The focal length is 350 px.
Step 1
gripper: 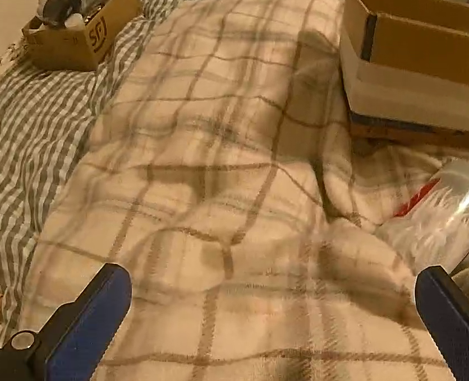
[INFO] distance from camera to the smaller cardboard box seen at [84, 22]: 487 mm
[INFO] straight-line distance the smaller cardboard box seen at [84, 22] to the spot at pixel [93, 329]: 553 mm
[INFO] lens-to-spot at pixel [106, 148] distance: 320 mm
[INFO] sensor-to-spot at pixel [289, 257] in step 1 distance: 182 mm
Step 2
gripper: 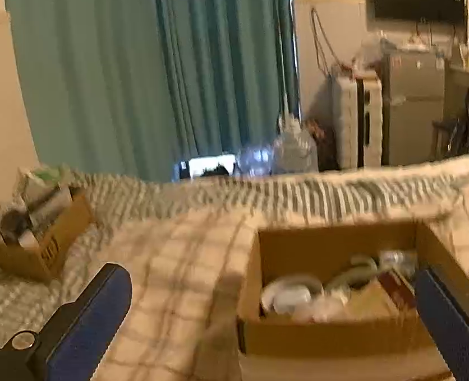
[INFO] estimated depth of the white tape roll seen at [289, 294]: 420 mm
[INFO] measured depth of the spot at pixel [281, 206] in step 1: 242 mm
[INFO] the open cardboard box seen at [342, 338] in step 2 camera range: 251 mm
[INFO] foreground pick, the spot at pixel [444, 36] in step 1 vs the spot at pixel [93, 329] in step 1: the spot at pixel [93, 329] in step 1
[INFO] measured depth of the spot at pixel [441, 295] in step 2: 85 mm
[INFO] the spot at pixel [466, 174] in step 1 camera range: 216 mm
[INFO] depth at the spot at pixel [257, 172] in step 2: 2206 mm
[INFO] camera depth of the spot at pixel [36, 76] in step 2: 929 mm
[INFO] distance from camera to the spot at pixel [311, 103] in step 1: 325 mm
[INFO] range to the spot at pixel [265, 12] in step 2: 2156 mm
